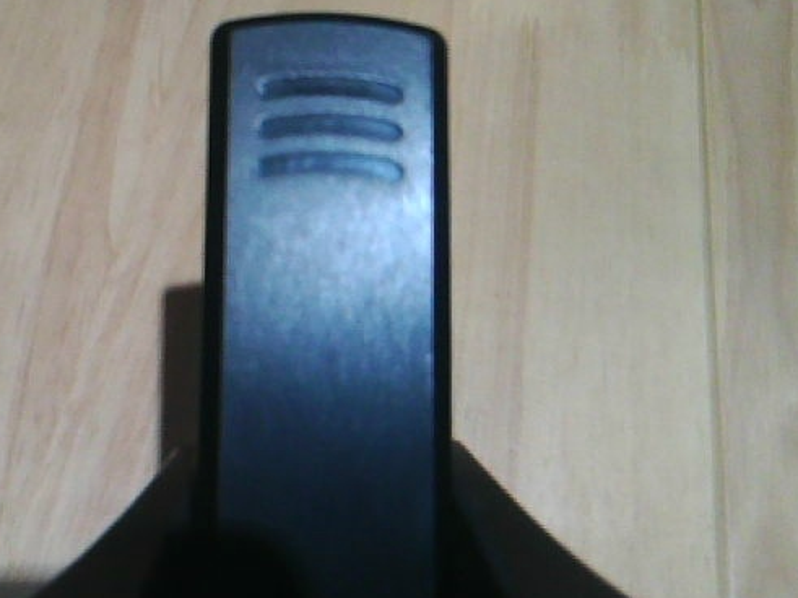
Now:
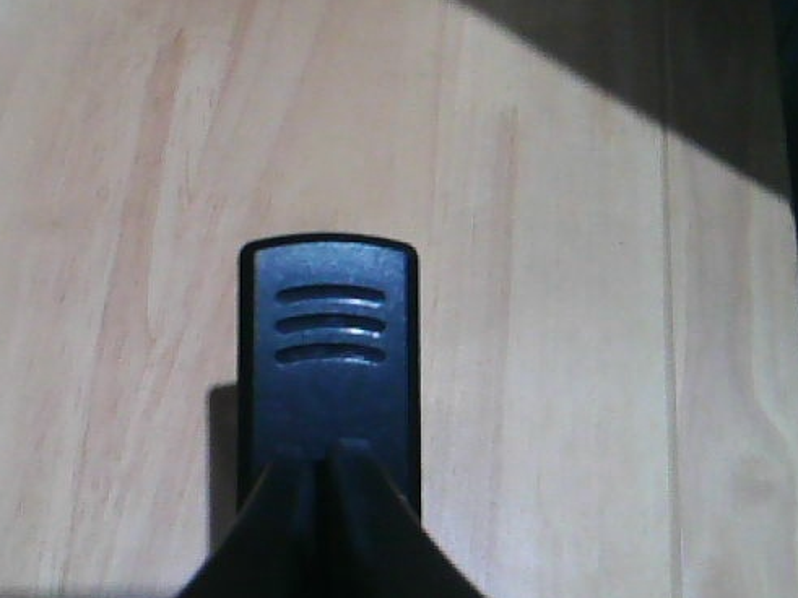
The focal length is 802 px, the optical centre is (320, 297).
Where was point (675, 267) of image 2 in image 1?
[714, 199]
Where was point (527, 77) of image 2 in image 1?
out of view
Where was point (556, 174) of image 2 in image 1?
[582, 93]
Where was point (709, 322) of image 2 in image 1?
[752, 260]
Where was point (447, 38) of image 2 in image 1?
out of view
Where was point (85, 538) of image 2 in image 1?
[23, 481]
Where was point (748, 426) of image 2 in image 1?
[797, 375]
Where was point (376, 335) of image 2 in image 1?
moved
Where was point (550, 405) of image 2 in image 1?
[576, 344]
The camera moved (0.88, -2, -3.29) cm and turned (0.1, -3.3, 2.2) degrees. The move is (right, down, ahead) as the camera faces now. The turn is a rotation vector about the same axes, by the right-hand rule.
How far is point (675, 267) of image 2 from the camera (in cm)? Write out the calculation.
Match in image 1: (714, 199)
Lens distortion: small
Without the rotation = (714, 199) rotated by (-0.1, 3.3, -2.2) degrees = (769, 181)
Disparity in x = 769 - 675 = 94 px
Pixels from centre = 769 - 320 = 449 px
Depth = (focal length * move right - pixels from centre * move ahead) / disparity = (802 * 0.88 - 449 * (-3.29)) / 94 = (705.76 - (-1477.21)) / 94 = 2182.97 / 94 = 23.2 cm
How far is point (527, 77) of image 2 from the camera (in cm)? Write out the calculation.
Match in image 1: out of view, so can't triangulate
Depth by eye ≈ 26.6 cm
